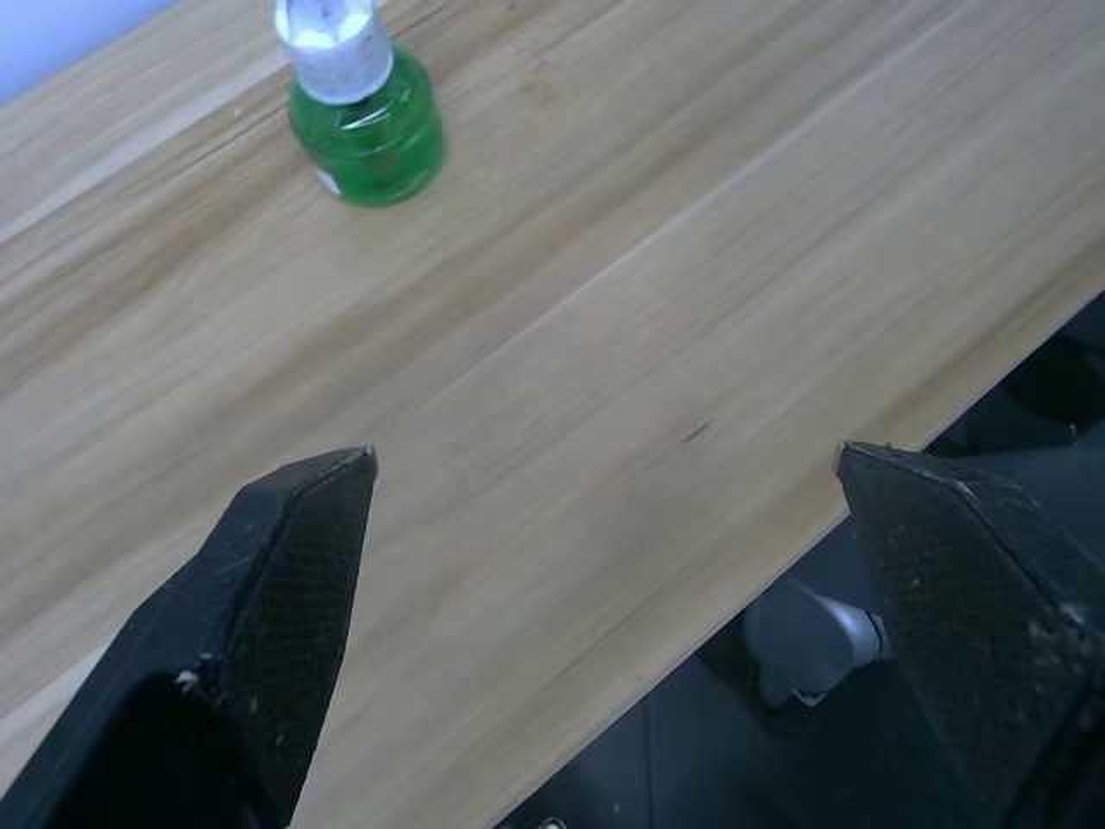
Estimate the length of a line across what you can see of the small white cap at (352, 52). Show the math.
Actual size ≈ 2.7 cm
Edge pixels: (289, 52), (392, 52)
Size in pixels = 392 − 289 = 103 px
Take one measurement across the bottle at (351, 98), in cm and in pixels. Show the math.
Actual size ≈ 4.1 cm
Edge pixels: (289, 108), (431, 87)
Size in pixels = √((431 − 289)² + (108 − 87)²) = 144 px
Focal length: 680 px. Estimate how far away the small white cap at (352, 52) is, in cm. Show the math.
Depth = focal length × actual size / size in pixels = 680 × 2.7 / 103 = 17.8 cm
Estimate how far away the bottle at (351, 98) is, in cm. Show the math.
Depth = focal length × actual size / size in pixels = 680 × 4.1 / 144 = 19.4 cm
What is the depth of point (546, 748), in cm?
17.5
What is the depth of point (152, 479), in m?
0.201
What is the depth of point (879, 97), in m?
0.235
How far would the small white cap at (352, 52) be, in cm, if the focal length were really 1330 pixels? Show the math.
Depth = focal length × actual size / size in pixels = 1330 × 2.7 / 103 = 34.9 cm
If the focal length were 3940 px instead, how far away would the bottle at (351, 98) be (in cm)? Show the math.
Depth = focal length × actual size / size in pixels = 3940 × 4.1 / 144 = 112.2 cm
